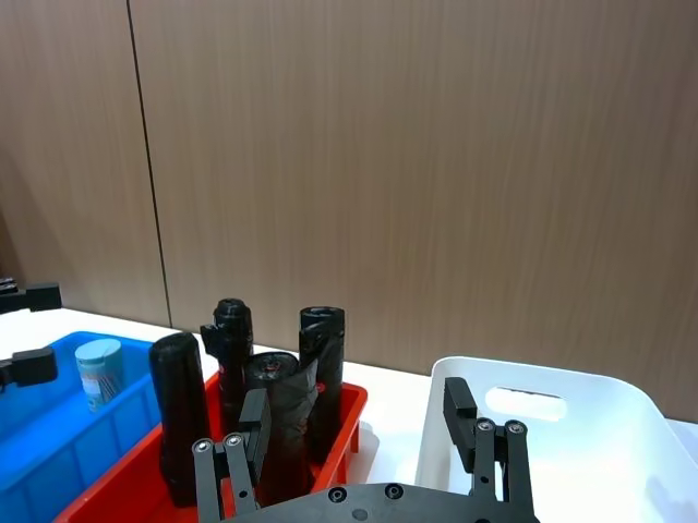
[request] Can you tell if the blue box seen at (44,430) is more than 0.21 m away from the camera? Reply YES or NO.
[reply] YES
[request] Calculate the distance from pixel (241,90) to the blue box seen at (44,430). In meters, please. No need to be exact.
[reply] 0.49 m
[request] Range to pixel (534,467)? In meters, please. No need to be exact.
[reply] 0.44 m
[request] How far does pixel (604,328) lie from the point of view of this shot? In meters, please. No need to be exact.
[reply] 0.53 m
